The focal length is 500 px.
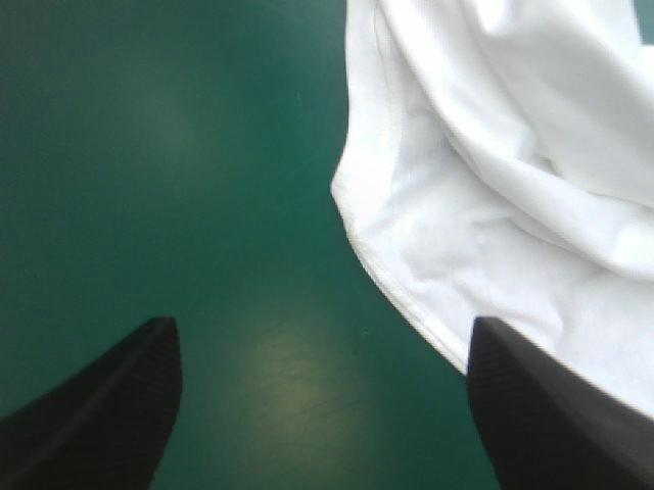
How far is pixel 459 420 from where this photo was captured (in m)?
0.239

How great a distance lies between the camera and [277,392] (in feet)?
0.859

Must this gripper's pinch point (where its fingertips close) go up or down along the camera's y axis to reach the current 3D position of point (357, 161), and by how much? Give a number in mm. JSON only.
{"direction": "up", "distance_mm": 60}

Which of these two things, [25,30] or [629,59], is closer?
[629,59]

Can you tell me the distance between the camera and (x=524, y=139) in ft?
0.758

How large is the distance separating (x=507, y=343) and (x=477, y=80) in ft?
0.546

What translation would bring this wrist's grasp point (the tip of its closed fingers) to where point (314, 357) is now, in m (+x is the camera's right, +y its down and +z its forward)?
(-0.006, 0.039, 0.137)

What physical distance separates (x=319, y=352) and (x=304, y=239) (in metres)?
0.058

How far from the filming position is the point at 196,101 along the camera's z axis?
0.909 feet

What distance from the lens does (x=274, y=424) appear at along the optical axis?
26.2 cm

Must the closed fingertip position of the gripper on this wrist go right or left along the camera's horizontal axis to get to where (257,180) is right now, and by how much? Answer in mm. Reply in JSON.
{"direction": "left", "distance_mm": 36}

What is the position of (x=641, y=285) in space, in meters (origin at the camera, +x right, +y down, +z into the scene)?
(0.134, 0.028, 0.215)

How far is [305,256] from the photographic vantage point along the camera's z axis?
0.847 ft

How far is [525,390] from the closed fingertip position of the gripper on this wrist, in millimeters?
45

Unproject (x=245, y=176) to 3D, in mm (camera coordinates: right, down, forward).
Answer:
(-41, -23, 268)

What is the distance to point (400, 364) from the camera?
0.806ft

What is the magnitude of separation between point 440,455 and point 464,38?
0.197 metres

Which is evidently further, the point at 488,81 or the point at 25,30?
the point at 25,30

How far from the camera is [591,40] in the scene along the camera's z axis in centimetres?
20.0

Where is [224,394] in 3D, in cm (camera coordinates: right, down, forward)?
(-5.2, 9.3, 26.8)

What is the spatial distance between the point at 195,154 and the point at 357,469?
0.182m

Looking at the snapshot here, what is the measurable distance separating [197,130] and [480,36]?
15.1 cm

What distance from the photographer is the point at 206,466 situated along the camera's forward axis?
0.271 m

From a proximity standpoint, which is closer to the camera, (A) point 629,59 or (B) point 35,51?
(A) point 629,59
